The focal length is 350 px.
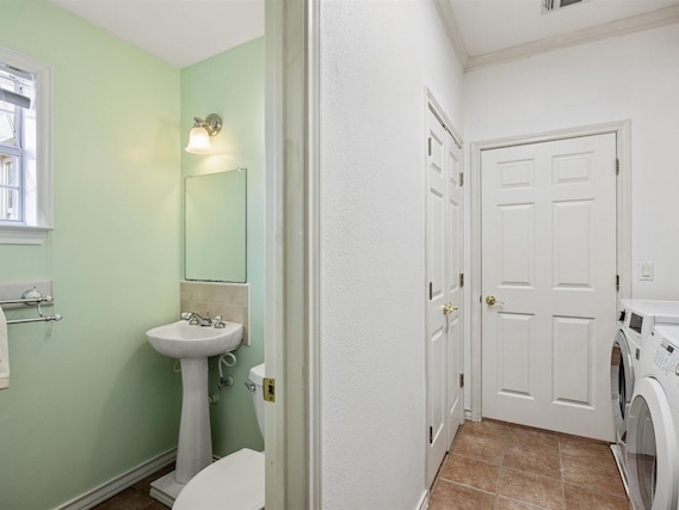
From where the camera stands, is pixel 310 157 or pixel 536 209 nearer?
pixel 310 157

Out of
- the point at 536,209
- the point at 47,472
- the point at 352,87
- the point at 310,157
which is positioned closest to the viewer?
the point at 310,157

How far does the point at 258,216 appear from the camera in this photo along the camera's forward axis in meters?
2.17

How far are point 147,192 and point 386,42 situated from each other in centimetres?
173

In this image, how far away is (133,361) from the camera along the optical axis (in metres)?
2.14

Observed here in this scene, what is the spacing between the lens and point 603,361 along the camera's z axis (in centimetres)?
229

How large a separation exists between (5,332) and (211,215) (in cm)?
118

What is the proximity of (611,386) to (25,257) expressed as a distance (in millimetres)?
3189

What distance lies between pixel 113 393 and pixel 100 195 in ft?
3.73

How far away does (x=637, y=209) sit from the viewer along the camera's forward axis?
7.18 feet

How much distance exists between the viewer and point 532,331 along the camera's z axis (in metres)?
2.48

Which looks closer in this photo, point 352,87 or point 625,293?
point 352,87

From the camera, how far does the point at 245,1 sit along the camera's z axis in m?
1.83

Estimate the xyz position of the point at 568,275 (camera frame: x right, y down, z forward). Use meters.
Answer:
(1.54, 0.14, 2.38)

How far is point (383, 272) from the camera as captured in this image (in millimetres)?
1257

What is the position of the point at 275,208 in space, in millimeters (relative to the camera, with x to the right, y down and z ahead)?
(-158, -114, 865)

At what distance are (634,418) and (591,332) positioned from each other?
0.93m

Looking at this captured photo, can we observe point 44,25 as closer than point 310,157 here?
No

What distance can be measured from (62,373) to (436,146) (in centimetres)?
230

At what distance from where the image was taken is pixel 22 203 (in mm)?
1759

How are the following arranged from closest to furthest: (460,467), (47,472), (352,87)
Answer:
(352,87), (47,472), (460,467)

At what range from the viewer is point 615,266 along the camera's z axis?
2.25 meters

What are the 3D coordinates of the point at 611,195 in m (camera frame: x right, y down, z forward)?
(1.74, -0.38, 2.26)
